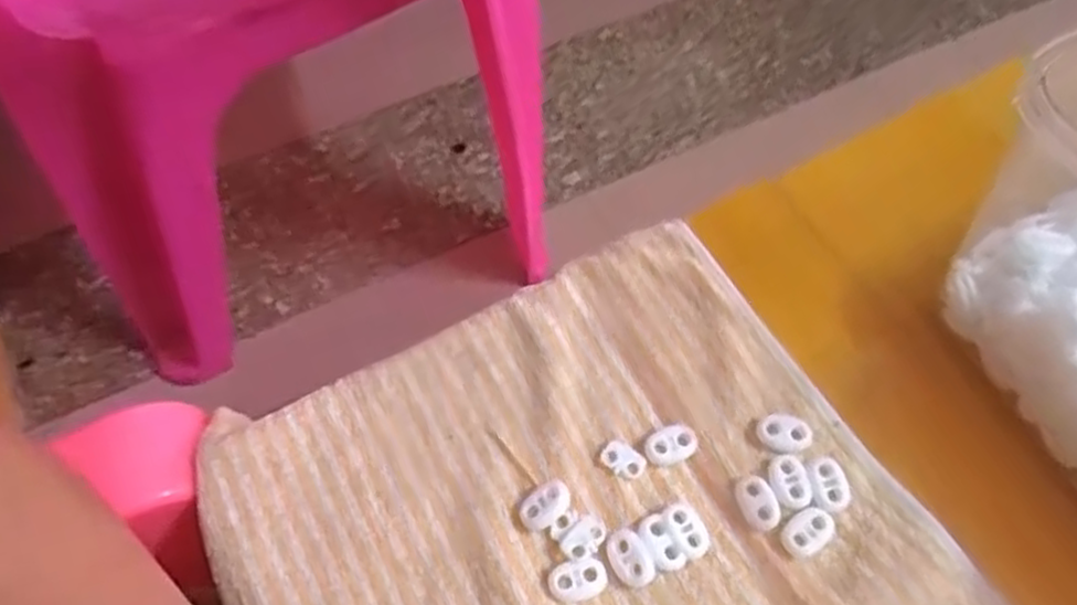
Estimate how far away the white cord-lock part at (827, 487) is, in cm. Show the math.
Endpoints: (823, 456), (836, 512)
True span ≈ 2.3 cm
Apparent span = sqrt((836 - 823)^2 + (512 - 456)^2) = 57 px
Focal length ≈ 800 px
Depth = focal length * true span / apparent span = 800 * 2.3 / 57 = 32.3 cm
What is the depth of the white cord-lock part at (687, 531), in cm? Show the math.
Endpoints: (672, 503), (702, 556)
True span ≈ 2.4 cm
Apparent span = sqrt((702 - 672)^2 + (556 - 503)^2) = 61 px
Depth = focal length * true span / apparent span = 800 * 2.4 / 61 = 31.5 cm
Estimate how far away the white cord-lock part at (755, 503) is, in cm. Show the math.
Endpoints: (746, 476), (770, 531)
True span ≈ 2.4 cm
Apparent span = sqrt((770 - 746)^2 + (531 - 476)^2) = 60 px
Depth = focal length * true span / apparent span = 800 * 2.4 / 60 = 32.0 cm
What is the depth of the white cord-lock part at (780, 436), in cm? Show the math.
Endpoints: (756, 433), (813, 433)
True span ≈ 2.4 cm
Apparent span = 813 - 756 = 57 px
Depth = focal length * true span / apparent span = 800 * 2.4 / 57 = 33.7 cm
